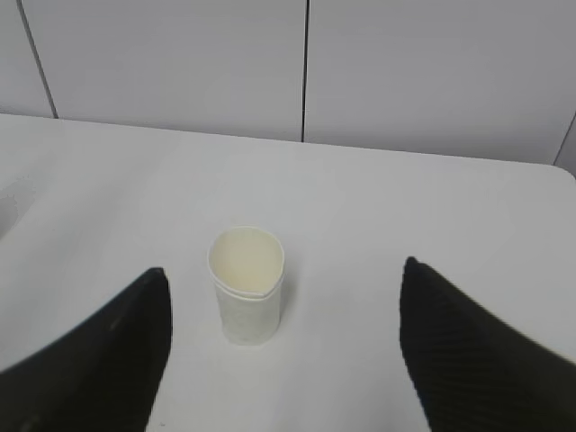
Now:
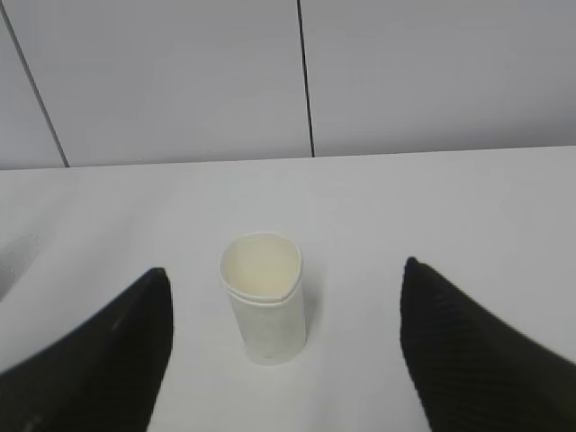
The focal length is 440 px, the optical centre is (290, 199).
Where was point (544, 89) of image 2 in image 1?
[529, 107]
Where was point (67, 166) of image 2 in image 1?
[56, 117]
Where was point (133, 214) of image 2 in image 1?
[123, 180]
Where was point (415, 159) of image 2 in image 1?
[399, 158]
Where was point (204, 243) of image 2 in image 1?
[191, 219]
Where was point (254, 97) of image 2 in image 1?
[252, 76]
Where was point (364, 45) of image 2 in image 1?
[366, 42]
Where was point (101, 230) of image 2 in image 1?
[91, 193]
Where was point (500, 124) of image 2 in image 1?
[483, 134]
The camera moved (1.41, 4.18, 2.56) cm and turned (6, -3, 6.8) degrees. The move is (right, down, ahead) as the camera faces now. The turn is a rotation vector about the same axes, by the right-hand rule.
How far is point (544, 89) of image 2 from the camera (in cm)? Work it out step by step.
Same point in image 1: (529, 107)
Lens distortion: small
Corrected for the turn = (529, 107) rotated by (-6, 3, -6.8) degrees = (544, 123)
Shift in y = 123 - 89 = 34 px
Pixels from centre = 123 - 199 = -76 px
Depth = (focal length × move down - pixels from centre × move ahead) / shift = (440 × 4.18 - (-76) × 2.56) / 34 = (1839.2 - (-194.56)) / 34 = 2033.76 / 34 = 59.8 cm
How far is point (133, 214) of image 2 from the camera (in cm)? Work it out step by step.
Same point in image 1: (123, 180)
Lens distortion: small
Corrected for the turn = (123, 180) rotated by (-6, 3, -6.8) degrees = (150, 244)
Shift in y = 244 - 214 = 30 px
Pixels from centre = 244 - 199 = 45 px
Depth = (focal length × move down - pixels from centre × move ahead) / shift = (440 × 4.18 - 45 × 2.56) / 30 = (1839.2 - 115.2) / 30 = 1724 / 30 = 57.5 cm
